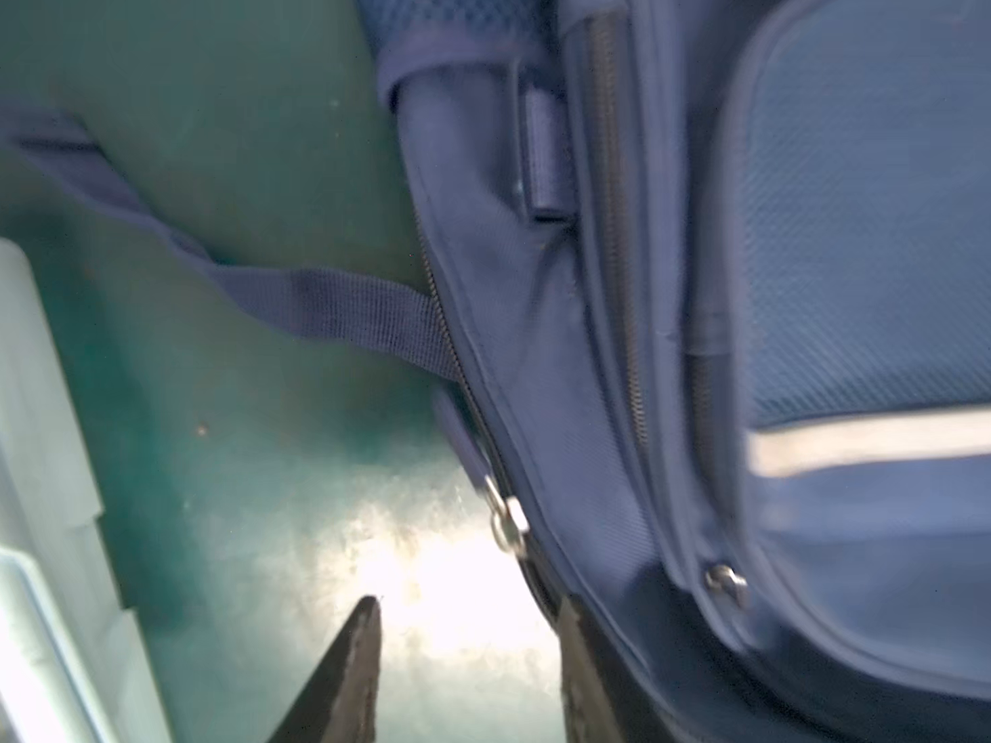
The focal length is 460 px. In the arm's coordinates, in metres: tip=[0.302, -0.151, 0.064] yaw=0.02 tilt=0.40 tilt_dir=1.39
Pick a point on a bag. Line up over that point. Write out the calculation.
Bag: pixel (770, 198)
Spot straight below the gripper: (450, 520)
Offset right in the picture ≈ 0.064 m
Offset up in the picture ≈ 0.084 m
Picture right, in the arm's axes = (cos(yaw), sin(yaw)) = (cos(0.02), sin(0.02)) = (1.000, 0.020)
Picture up, in the arm's axes = (-sin(yaw), cos(yaw)) = (-0.020, 1.000)
Move = offset right × picture right + offset up × picture up = 0.064 × (1.000, 0.020) + 0.084 × (-0.020, 1.000) = (0.062, 0.085) m
Target = tip + move = (0.302, -0.151) + (0.062, 0.085) = (0.364, -0.066) m
Distance to move = √(0.062² + 0.085²) = 0.105 m
Lined up before the move (within 0.02 m)? 0.105 ≥ 0.02, so no
